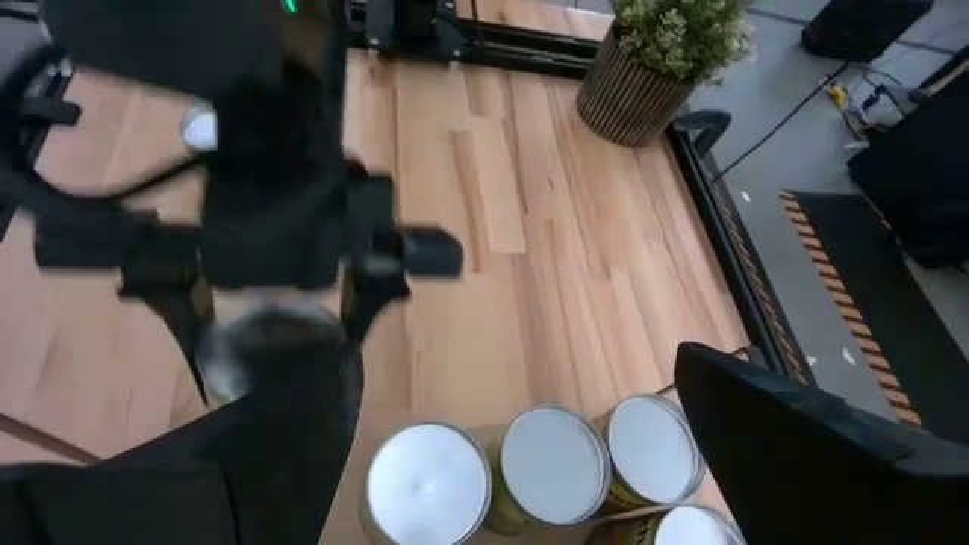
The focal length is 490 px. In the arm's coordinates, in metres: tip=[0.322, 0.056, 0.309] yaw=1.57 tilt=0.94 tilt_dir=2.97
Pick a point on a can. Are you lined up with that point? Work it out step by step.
Can: at (426, 498)
Where the gripper would land, going straight down: (421, 489)
Offset right in the picture ≈ 0.002 m
Offset up in the picture ≈ -0.005 m
Picture right, in the arm's axes = (cos(yaw), sin(yaw)) = (cos(1.57), sin(1.57)) = (0.001, 1.000)
Picture up, in the arm's axes = (-sin(yaw), cos(yaw)) = (-1.000, 0.001)
Move = offset right · picture right + offset up · picture up = 0.002 · (0.001, 1.000) + (-0.005) · (-1.000, 0.001) = (0.005, 0.002) m
Target = tip + move = (0.322, 0.056) + (0.005, 0.002) = (0.327, 0.058) m
Length of the move = √(0.005² + 0.002²) = 0.005 m
Lined up (within 0.02 m)? 0.005 < 0.02, so yes
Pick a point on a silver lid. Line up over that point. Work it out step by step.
Silver lid: at (654, 451)
Where the gripper would land, going straight down: (421, 489)
Offset right in the picture ≈ 0.145 m
Offset up in the picture ≈ 0.027 m
Picture right, in the arm's axes = (cos(yaw), sin(yaw)) = (cos(1.57), sin(1.57)) = (0.001, 1.000)
Picture up, in the arm's axes = (-sin(yaw), cos(yaw)) = (-1.000, 0.001)
Move = offset right · picture right + offset up · picture up = 0.145 · (0.001, 1.000) + 0.027 · (-1.000, 0.001) = (-0.027, 0.145) m
Target = tip + move = (0.322, 0.056) + (-0.027, 0.145) = (0.295, 0.201) m
Length of the move = √((-0.027)² + 0.145²) = 0.147 m
Lined up before moving (within 0.02 m)? 0.147 ≥ 0.02, so no
